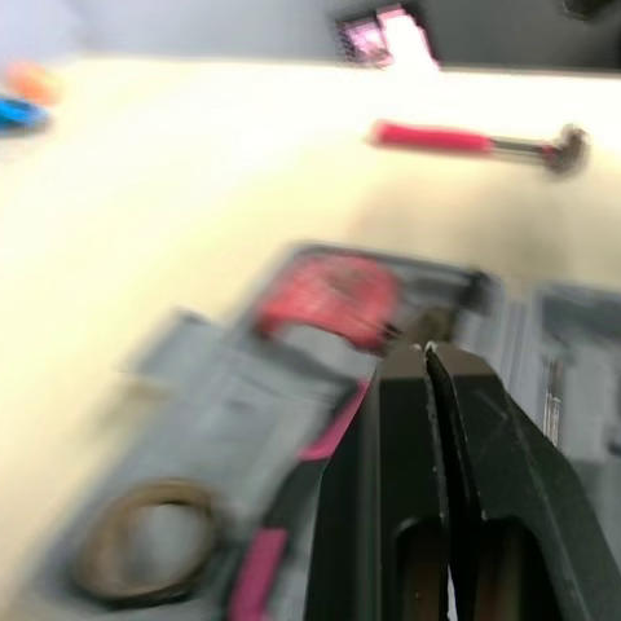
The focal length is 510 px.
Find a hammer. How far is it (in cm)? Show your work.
Pixel: (559, 154)
Edge pixels: (378, 144), (583, 149)
Apparent span = sqrt((583 - 378)^2 + (149 - 144)^2) = 205 px
Actual span ≈ 17.1 cm
Distance = focal length * actual span / apparent span = 510 * 17.1 / 205 = 42.5 cm
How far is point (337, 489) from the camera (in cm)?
6.2
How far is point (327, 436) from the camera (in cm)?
18.8
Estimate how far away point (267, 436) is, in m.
0.20
